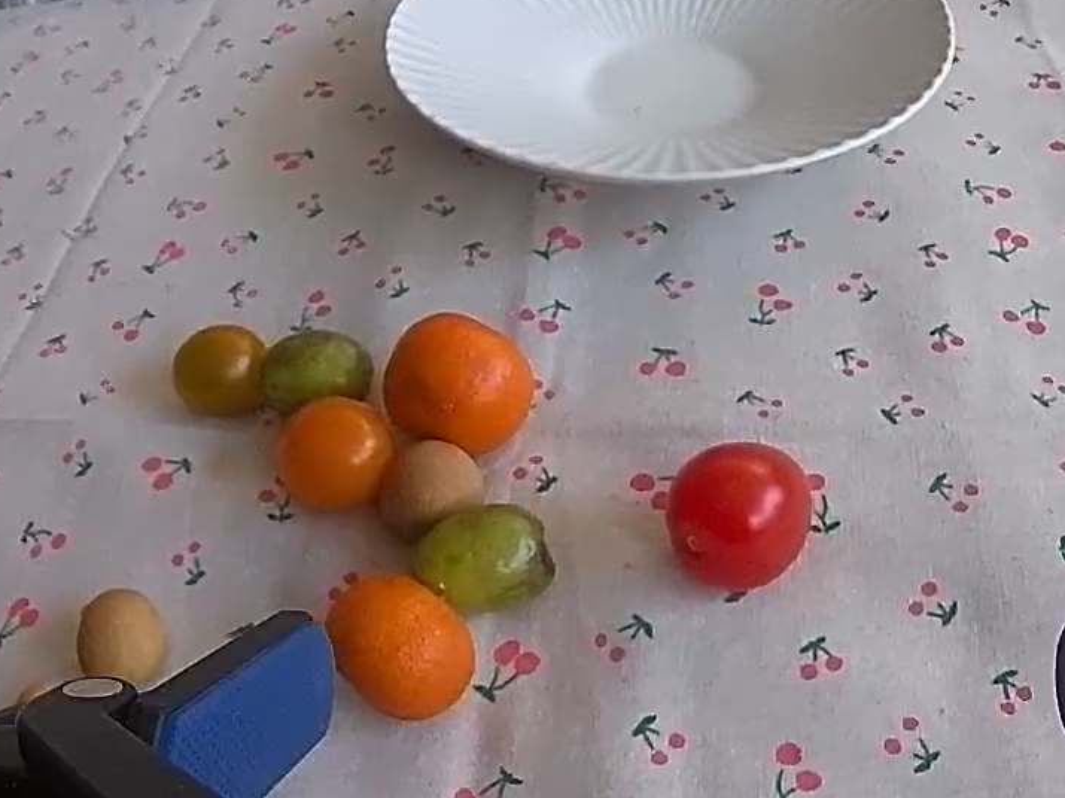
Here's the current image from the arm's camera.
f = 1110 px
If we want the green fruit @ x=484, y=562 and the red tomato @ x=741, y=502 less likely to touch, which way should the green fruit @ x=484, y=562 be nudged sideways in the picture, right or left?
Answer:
left
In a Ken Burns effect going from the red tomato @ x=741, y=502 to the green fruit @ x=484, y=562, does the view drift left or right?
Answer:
left
